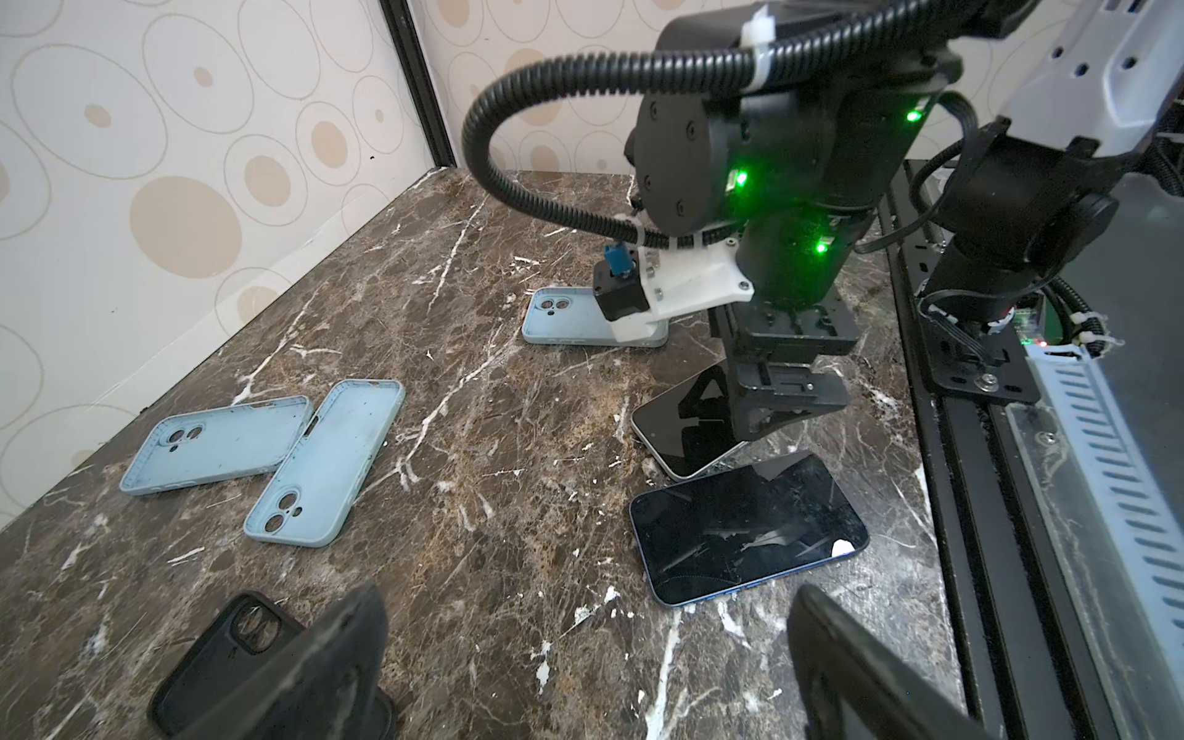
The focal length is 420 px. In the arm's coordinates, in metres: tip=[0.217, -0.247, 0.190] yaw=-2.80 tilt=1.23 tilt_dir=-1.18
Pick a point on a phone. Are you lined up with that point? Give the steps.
Phone: pixel (737, 528)
Where the gripper would land if lowered vertically: (629, 716)
Error right in the image ≈ 0.080 m
Error up in the image ≈ 0.090 m
Image right, in the arm's axes = (cos(yaw), sin(yaw)) = (cos(-2.80), sin(-2.80)) = (-0.942, -0.335)
Image up, in the arm's axes = (-sin(yaw), cos(yaw)) = (0.335, -0.942)
Move = error right × image right + error up × image up = 0.080 × (-0.942, -0.335) + 0.090 × (0.335, -0.942) = (-0.045, -0.112) m
New position = tip + move = (0.217, -0.247) + (-0.045, -0.112) = (0.172, -0.359) m
Distance to move = √((-0.045)² + (-0.112)²) = 0.121 m
Lined up (within 0.02 m)? 0.121 ≥ 0.02, so no
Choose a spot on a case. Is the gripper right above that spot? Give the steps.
Case: pixel (298, 515)
Where the gripper would land if lowered vertically: (629, 716)
Error right in the image ≈ -0.252 m
Error up in the image ≈ 0.124 m
Image right, in the arm's axes = (cos(yaw), sin(yaw)) = (cos(-2.80), sin(-2.80)) = (-0.942, -0.335)
Image up, in the arm's axes = (-sin(yaw), cos(yaw)) = (0.335, -0.942)
Move = error right × image right + error up × image up = -0.252 × (-0.942, -0.335) + 0.124 × (0.335, -0.942) = (0.279, -0.032) m
New position = tip + move = (0.217, -0.247) + (0.279, -0.032) = (0.496, -0.279) m
Distance to move = √(0.279² + (-0.032)²) = 0.281 m
Lined up (within 0.02 m)? 0.281 ≥ 0.02, so no
